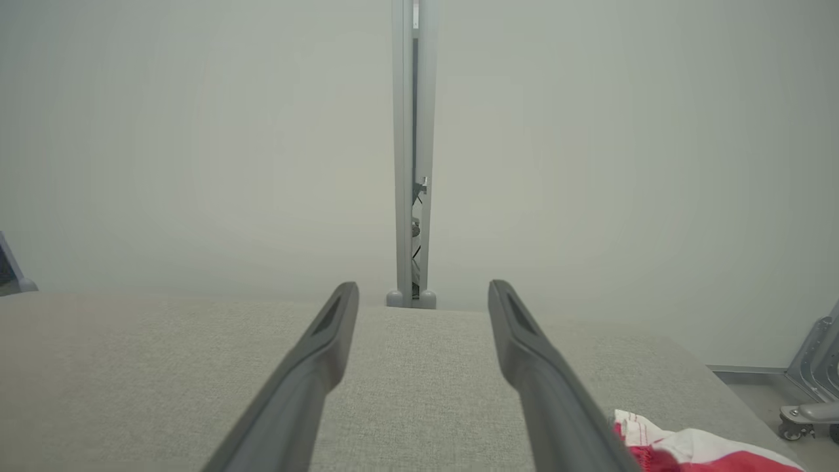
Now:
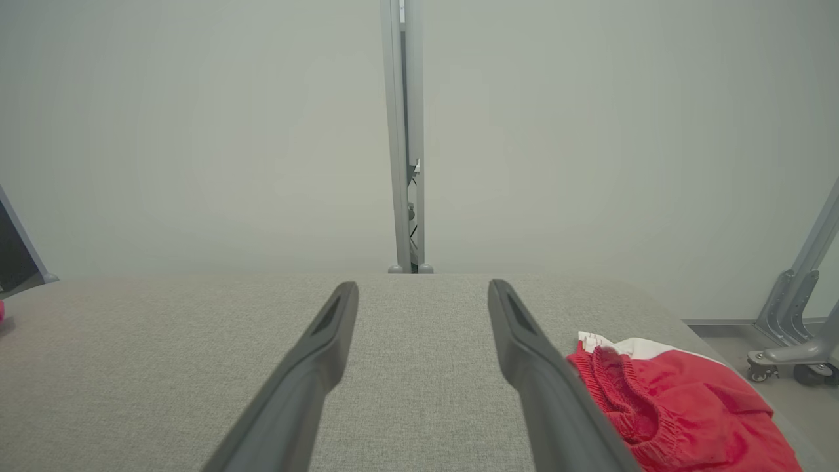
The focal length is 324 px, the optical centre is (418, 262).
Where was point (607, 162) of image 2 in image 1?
[636, 189]
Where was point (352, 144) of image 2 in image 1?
[353, 155]
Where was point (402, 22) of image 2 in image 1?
[416, 25]
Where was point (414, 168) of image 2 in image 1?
[421, 184]
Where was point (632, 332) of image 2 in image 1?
[678, 408]
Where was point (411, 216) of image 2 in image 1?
[415, 233]
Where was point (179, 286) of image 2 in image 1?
[141, 309]
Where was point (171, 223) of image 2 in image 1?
[154, 229]
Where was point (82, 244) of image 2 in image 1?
[61, 246]
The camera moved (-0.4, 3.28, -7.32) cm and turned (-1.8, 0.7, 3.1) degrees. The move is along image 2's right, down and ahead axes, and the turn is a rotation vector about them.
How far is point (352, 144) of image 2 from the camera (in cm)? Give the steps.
In image 1: (353, 155)
Lens distortion: small
Corrected for the turn = (353, 155) rotated by (1.8, -0.7, -3.1) degrees = (342, 147)
Shift in x = 342 − 352 = -10 px
Pixels from centre = 342 − 418 = -76 px
Depth = (focal length × move right − pixels from centre × move ahead) / shift = (324 × (-0.4) − (-76) × (-7.32)) / (-10) = (-129.6 − 556.32) / (-10) = -685.92 / (-10) = 68.6 cm
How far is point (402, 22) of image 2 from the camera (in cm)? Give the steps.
In image 1: (416, 25)
Lens distortion: small
Corrected for the turn = (416, 25) rotated by (1.8, -0.7, -3.1) degrees = (399, 9)
Shift in y = 9 − 22 = -13 px
Pixels from centre = 9 − 262 = -253 px
Depth = (focal length × move down − pixels from centre × move ahead) / shift = (324 × 3.28 − (-253) × (-7.32)) / (-13) = (1062.72 − 1851.96) / (-13) = -789.24 / (-13) = 60.7 cm
